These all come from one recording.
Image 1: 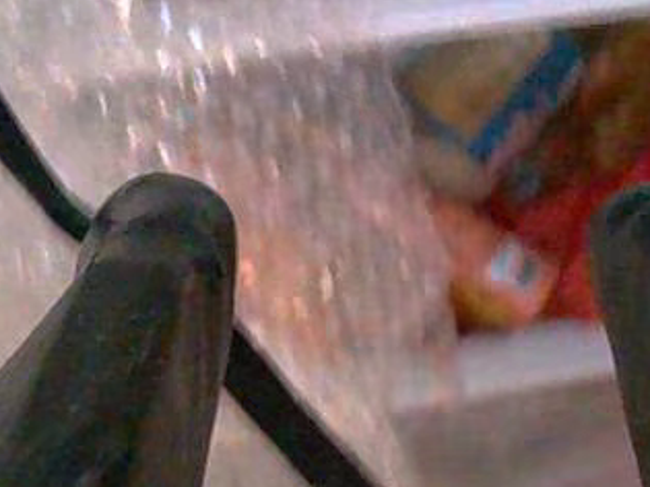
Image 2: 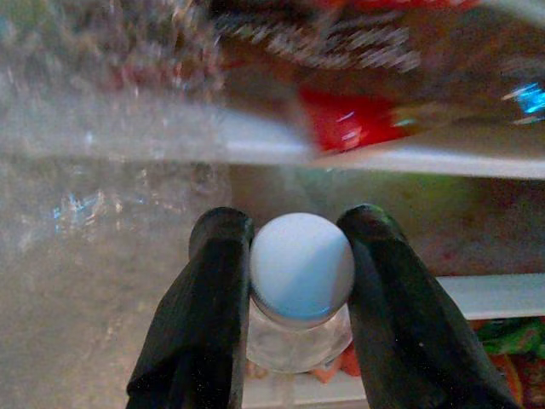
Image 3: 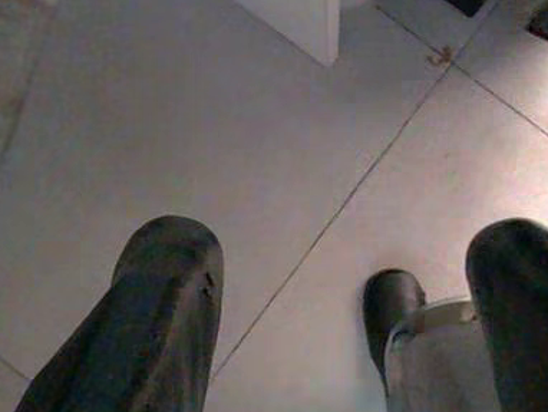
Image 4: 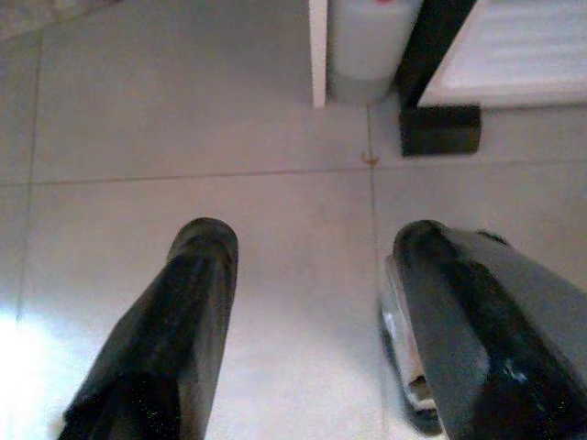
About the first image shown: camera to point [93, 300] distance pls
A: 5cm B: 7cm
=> B
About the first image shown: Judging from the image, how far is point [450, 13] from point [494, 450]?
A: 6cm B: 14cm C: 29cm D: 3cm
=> C
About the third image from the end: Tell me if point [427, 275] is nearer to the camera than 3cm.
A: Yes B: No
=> B
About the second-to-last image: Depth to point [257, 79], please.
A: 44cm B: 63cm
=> B
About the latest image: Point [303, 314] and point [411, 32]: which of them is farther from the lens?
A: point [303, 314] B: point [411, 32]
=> A
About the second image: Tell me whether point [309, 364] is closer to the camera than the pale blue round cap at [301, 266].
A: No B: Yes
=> A
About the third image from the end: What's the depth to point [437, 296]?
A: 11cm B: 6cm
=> B
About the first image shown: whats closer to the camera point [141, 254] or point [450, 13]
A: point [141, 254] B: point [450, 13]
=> A
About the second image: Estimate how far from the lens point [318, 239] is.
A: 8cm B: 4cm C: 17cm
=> A
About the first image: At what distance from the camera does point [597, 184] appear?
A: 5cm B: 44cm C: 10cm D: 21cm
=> B
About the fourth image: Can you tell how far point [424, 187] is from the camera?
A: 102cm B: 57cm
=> B
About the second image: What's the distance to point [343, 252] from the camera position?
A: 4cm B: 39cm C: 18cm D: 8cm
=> D
